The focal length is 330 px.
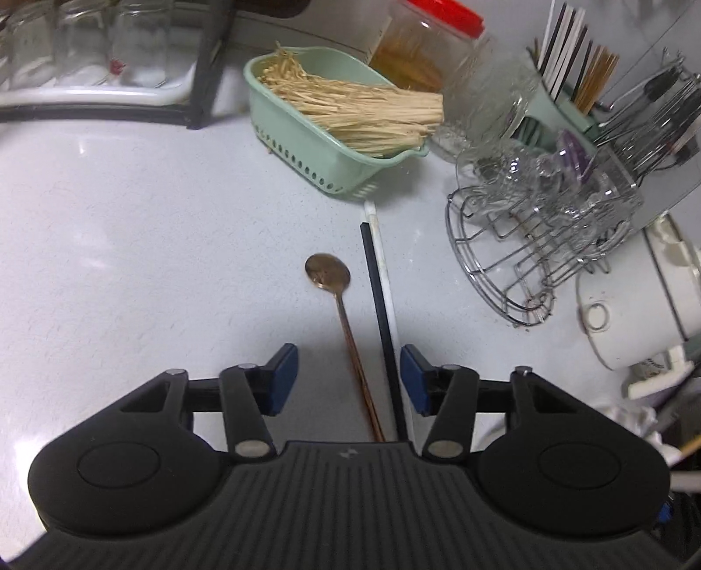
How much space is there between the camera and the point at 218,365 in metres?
0.16

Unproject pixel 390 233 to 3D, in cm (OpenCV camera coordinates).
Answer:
(3.3, -3.5, 26.7)

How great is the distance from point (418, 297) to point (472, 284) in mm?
69

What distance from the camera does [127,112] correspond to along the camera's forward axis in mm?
198

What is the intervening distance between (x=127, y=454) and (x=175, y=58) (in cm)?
34.2

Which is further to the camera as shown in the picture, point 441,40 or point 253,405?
point 441,40

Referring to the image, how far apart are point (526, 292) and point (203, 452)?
0.34 meters

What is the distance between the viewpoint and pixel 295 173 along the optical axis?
0.25 m

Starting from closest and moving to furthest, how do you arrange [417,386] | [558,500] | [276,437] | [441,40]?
[558,500] → [417,386] → [276,437] → [441,40]

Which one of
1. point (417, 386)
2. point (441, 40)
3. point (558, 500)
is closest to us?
point (558, 500)

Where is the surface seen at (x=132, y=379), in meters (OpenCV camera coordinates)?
(-0.114, 0.054, 0.138)

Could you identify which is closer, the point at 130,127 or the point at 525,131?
the point at 130,127

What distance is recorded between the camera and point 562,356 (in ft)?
1.01

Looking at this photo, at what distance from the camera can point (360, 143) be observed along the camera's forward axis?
0.761 feet

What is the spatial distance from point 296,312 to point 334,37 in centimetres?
33.2

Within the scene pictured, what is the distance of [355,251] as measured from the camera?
241mm

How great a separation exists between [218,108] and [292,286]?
0.18 meters

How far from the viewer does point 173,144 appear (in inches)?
8.41

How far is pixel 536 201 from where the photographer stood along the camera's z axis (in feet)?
0.94

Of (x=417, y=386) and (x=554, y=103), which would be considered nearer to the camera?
(x=417, y=386)

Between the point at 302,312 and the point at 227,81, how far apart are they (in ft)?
0.82

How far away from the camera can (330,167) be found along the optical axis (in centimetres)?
21.6

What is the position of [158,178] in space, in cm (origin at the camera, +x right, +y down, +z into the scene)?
(-13.5, -6.9, 19.6)
